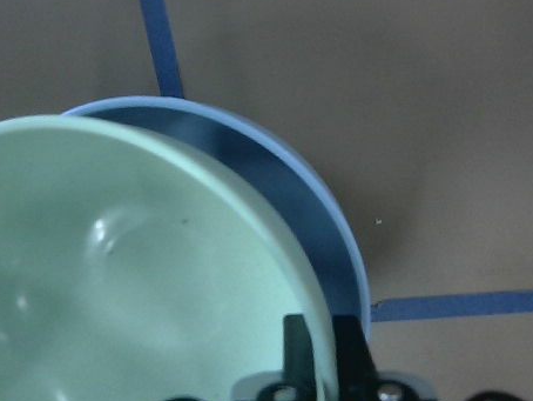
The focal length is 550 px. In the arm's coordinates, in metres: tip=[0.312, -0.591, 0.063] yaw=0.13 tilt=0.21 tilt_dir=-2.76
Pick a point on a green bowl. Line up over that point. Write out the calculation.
Green bowl: pixel (96, 275)
Spot straight below the gripper: (343, 264)
Gap right in the picture ≈ -0.087 m
Gap up in the picture ≈ 0.007 m (measured in the arm's xy plane; from this camera angle, the point appears below the landing spot)
Picture right, in the arm's axes = (cos(yaw), sin(yaw)) = (cos(0.13), sin(0.13)) = (0.992, 0.130)
Picture up, in the arm's axes = (-sin(yaw), cos(yaw)) = (-0.130, 0.992)
Move = gap right * picture right + gap up * picture up = -0.087 * (0.992, 0.130) + 0.007 * (-0.130, 0.992) = (-0.087, -0.004) m
Goal = tip + move = (0.312, -0.591) + (-0.087, -0.004) = (0.225, -0.595) m
Distance to move = sqrt((-0.087)^2 + (-0.004)^2) = 0.087 m
Lined up to begin with (within 0.02 m)? 0.087 >= 0.02, so no
